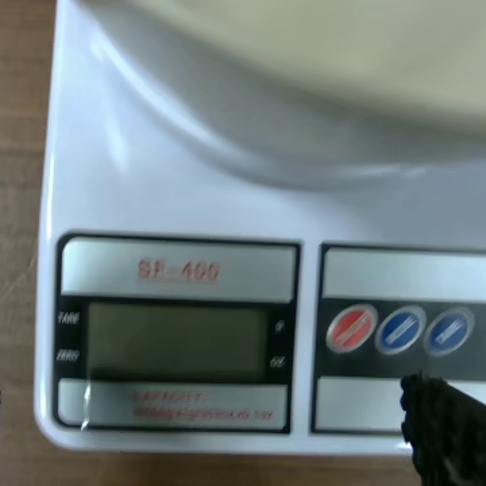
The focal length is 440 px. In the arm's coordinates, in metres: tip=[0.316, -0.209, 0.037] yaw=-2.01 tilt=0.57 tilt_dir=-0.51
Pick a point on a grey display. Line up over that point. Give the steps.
Grey display: pixel (176, 342)
Where the gripper would land: (202, 374)
Offset right in the image ≈ -0.007 m
Offset up in the image ≈ 0.009 m
Image right, in the arm's axes = (cos(yaw), sin(yaw)) = (cos(-2.01), sin(-2.01)) = (-0.425, -0.905)
Image up, in the arm's axes = (-sin(yaw), cos(yaw)) = (0.905, -0.425)
Move = offset right * image right + offset up * image up = -0.007 * (-0.425, -0.905) + 0.009 * (0.905, -0.425) = (0.011, 0.003) m
New position = tip + move = (0.316, -0.209) + (0.011, 0.003) = (0.327, -0.206) m
Length of the move = sqrt(0.011^2 + 0.003^2) = 0.011 m
Lined up already (within 0.02 m)? 0.011 < 0.02, so yes
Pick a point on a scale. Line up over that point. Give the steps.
Scale: pixel (181, 176)
Where the gripper would land: (202, 374)
Offset right in the image ≈ -0.007 m
Offset up in the image ≈ 0.055 m
Image right, in the arm's axes = (cos(yaw), sin(yaw)) = (cos(-2.01), sin(-2.01)) = (-0.425, -0.905)
Image up, in the arm's axes = (-sin(yaw), cos(yaw)) = (0.905, -0.425)
Move = offset right * image right + offset up * image up = -0.007 * (-0.425, -0.905) + 0.055 * (0.905, -0.425) = (0.053, -0.017) m
New position = tip + move = (0.316, -0.209) + (0.053, -0.017) = (0.369, -0.226) m
Length of the move = sqrt(0.053^2 + (-0.017)^2) = 0.056 m
Lined up already (within 0.02 m)? 0.056 >= 0.02, so no
